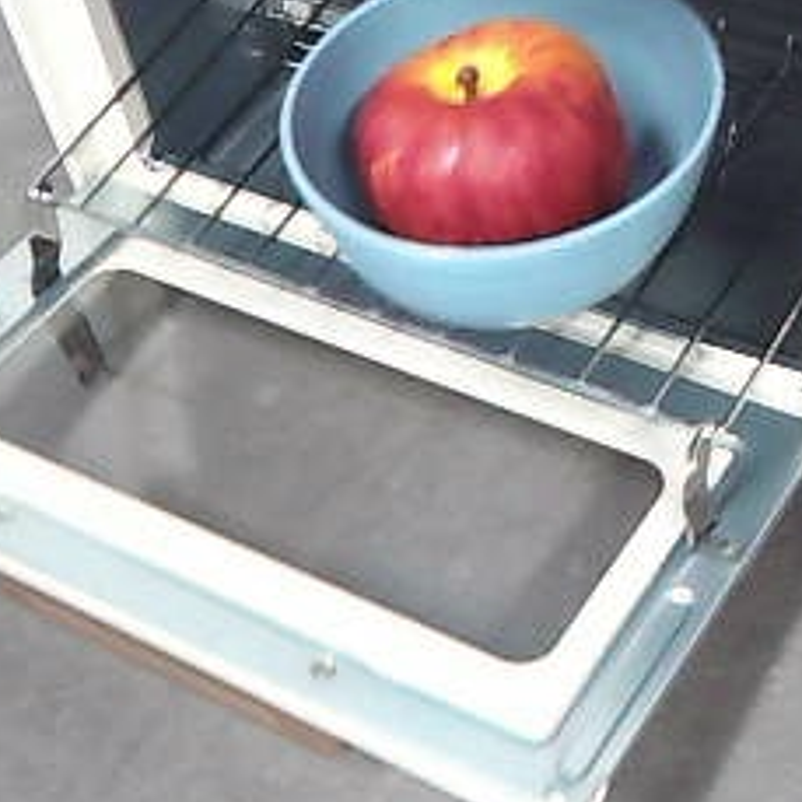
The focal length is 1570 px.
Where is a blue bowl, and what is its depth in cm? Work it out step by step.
Position in the image: (660, 54)
Opposite edges: (281, 143), (709, 143)
Span in pixels = 709 − 281 = 428 px
Actual span ≈ 11.4 cm
Distance from the camera = focal length × actual span ÷ span in pixels = 1570 × 11.4 ÷ 428 = 41.8 cm
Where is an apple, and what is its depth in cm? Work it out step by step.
Position in the image: (488, 138)
Opposite edges: (361, 180), (613, 96)
Span in pixels = √((613 − 361)² + (180 − 96)²) = 266 px
Actual span ≈ 7.0 cm
Distance from the camera = focal length × actual span ÷ span in pixels = 1570 × 7.0 ÷ 266 = 41.3 cm
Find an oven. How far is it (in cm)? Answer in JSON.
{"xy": [450, 544], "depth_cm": 52.9}
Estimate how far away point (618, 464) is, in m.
0.539
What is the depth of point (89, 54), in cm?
54.0
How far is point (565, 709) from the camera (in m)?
0.429
